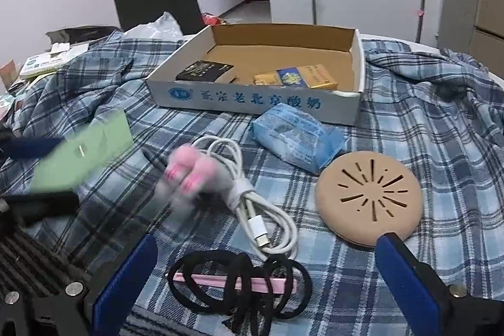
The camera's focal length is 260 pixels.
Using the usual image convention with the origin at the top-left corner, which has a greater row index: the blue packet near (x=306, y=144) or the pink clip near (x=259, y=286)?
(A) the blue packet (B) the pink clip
(B)
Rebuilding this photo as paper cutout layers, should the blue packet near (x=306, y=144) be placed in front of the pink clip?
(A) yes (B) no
(B)
